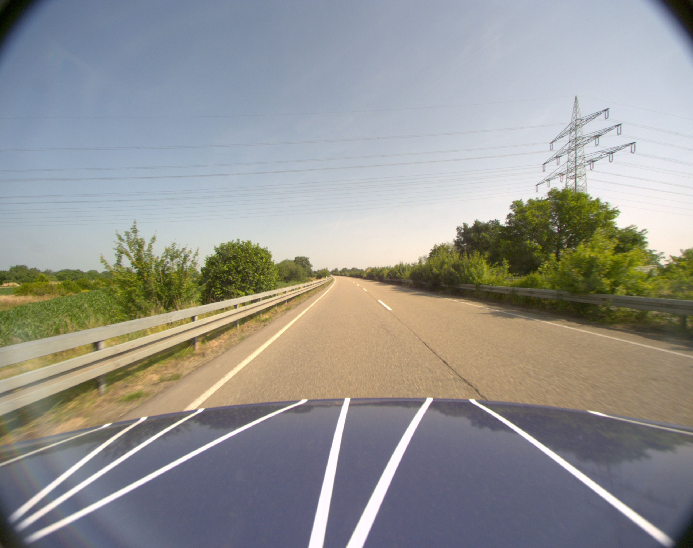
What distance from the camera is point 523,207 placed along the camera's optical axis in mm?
48060

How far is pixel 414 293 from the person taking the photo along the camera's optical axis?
60.7ft

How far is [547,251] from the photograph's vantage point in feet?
141

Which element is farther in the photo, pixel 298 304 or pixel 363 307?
pixel 298 304

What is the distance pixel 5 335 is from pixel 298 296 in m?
14.1

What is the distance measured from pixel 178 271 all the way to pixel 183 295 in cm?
147

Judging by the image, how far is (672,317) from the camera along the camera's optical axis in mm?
5252

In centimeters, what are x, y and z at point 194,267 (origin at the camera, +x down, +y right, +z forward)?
(-40, -646, 1025)

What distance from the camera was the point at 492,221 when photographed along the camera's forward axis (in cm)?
6285

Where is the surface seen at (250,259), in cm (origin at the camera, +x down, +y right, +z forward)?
(-93, -519, 1301)

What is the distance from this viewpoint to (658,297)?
6.41m

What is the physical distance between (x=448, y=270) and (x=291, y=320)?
429 inches

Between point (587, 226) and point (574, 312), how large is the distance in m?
52.7

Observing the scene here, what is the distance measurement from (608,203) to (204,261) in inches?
2210

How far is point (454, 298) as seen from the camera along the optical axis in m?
14.5

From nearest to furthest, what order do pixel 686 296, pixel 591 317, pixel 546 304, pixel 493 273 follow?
1. pixel 686 296
2. pixel 591 317
3. pixel 546 304
4. pixel 493 273

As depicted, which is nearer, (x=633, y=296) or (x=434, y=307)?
(x=633, y=296)

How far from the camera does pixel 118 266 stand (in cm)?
924

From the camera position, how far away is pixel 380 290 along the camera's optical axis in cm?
2251

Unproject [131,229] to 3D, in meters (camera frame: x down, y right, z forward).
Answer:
(-1.65, -7.69, 8.64)

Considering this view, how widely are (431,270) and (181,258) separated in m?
16.5

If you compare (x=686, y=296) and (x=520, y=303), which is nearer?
(x=686, y=296)

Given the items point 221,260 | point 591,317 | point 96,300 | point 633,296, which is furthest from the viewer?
point 96,300
